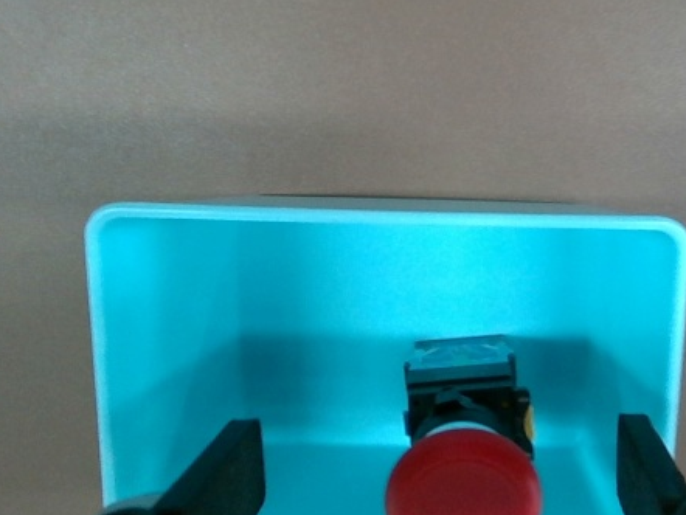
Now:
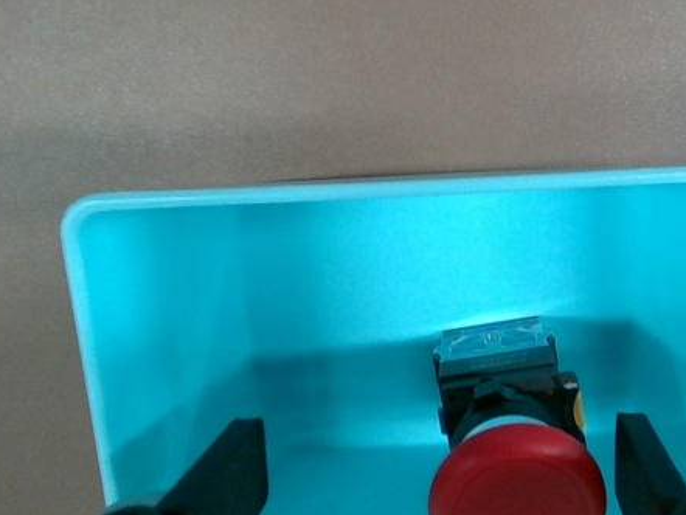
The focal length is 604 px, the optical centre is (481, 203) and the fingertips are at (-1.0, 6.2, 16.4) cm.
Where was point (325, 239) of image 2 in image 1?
[317, 251]
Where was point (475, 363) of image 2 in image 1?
[441, 373]
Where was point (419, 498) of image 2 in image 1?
[379, 492]
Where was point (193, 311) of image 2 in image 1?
[192, 309]
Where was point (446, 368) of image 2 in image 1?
[414, 376]
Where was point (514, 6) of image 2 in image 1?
[501, 54]
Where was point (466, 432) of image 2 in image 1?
[424, 433]
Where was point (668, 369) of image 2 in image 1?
[613, 387]
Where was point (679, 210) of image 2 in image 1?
[630, 250]
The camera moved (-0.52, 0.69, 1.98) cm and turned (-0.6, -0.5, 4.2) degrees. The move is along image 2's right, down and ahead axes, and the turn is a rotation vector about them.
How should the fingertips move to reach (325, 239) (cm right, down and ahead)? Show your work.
Match in image 1: (317, 251)
Lens distortion: small
Corrected for the turn = (317, 251) rotated by (0.6, 0.5, -4.2) degrees = (326, 256)
Shift in y = 256 - 239 = 17 px
Pixels from centre = 256 - 203 = 53 px
Depth = (focal length * move down - pixels from centre * move ahead) / shift = (604 * 0.69 - 53 * 1.98) / 17 = (416.76 - 104.94) / 17 = 311.82 / 17 = 18.3 cm
Right of the camera = (x - centre x) * depth / focal length = (325 - 481) * 18.3 / 604 = -4.7 cm
Down from the camera = (y - centre y) * depth / focal length = (239 - 203) * 18.3 / 604 = 1.1 cm
From the fingertips = (right, down, depth) - fingertips = (-4.7, 1.1, 18.3) - (-1.0, 6.2, 16.4) = (-3.7, -5.1, 1.9) cm
Between the fingers? no
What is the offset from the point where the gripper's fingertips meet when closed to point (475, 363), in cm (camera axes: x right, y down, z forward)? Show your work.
Match in image 1: (441, 373)
Lens distortion: small
Corrected for the turn = (441, 373) rotated by (0.6, 0.5, -4.2) degrees = (459, 368)
Shift in x = 459 - 475 = -16 px
Pixels from centre = 459 - 481 = -22 px
Depth = (focal length * move right - pixels from centre * move ahead) / shift = (604 * (-0.52) - (-22) * 1.98) / (-16) = (-314.08 - (-43.56)) / (-16) = -270.52 / (-16) = 16.9 cm
Right of the camera = (x - centre x) * depth / focal length = (475 - 481) * 16.9 / 604 = -0.2 cm
Down from the camera = (y - centre y) * depth / focal length = (363 - 203) * 16.9 / 604 = 4.5 cm
From the fingertips = (right, down, depth) - fingertips = (-0.2, 4.5, 16.9) - (-1.0, 6.2, 16.4) = (0.8, -1.7, 0.5) cm
Between the fingers? maybe
